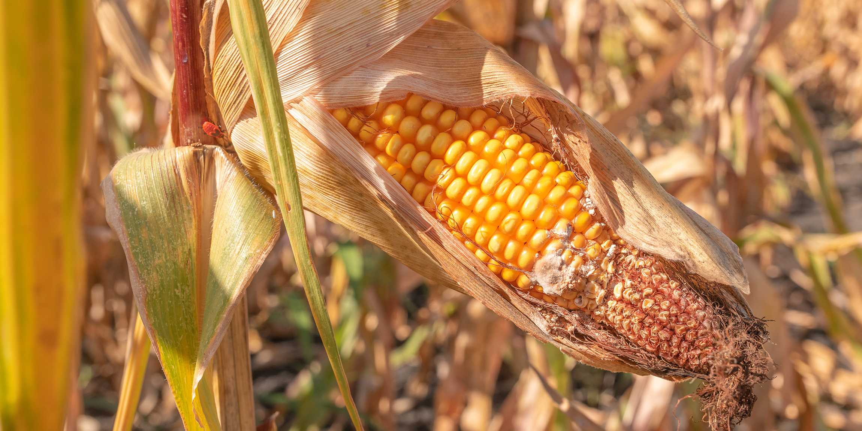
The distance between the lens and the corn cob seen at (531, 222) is 26 cm.
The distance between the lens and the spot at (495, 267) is 27 cm.
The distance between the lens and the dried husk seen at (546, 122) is 27 cm.
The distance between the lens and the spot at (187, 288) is 25 cm.
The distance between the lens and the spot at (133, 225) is 25 cm.
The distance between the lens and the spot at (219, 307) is 25 cm.
